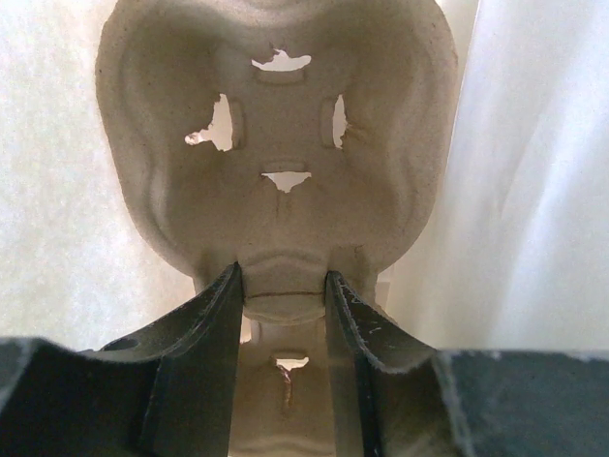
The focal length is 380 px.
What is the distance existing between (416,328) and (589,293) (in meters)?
0.090

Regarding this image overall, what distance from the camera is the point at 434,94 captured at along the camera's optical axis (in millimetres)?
116

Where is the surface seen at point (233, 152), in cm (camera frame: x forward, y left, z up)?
(15.2, 2.8, 3.0)

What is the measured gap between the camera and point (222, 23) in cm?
11.5

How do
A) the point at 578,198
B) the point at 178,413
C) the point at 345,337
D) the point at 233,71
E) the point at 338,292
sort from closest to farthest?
the point at 178,413, the point at 345,337, the point at 338,292, the point at 233,71, the point at 578,198

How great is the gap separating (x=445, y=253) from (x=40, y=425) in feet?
0.634

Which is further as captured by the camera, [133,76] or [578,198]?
[578,198]

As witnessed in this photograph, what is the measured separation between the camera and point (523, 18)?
0.148 m

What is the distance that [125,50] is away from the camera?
4.39 inches

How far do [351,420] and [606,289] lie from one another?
158 millimetres

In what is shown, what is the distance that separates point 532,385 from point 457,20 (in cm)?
16.8

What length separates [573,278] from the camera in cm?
17.3

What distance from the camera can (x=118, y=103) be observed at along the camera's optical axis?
4.54 inches

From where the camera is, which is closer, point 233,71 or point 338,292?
point 338,292

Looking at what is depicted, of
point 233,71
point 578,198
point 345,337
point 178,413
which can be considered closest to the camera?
point 178,413

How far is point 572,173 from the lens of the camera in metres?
0.158

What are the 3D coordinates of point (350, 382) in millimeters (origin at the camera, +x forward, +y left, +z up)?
(75, -9, -31)

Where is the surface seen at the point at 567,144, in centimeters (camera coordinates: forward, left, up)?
(15.5, -10.9, 3.5)

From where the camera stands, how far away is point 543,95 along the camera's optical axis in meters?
0.153

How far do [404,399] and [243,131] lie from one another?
0.124 meters

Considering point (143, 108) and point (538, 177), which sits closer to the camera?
point (143, 108)

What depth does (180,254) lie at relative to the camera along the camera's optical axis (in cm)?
13.8

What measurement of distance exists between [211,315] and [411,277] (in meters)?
0.150
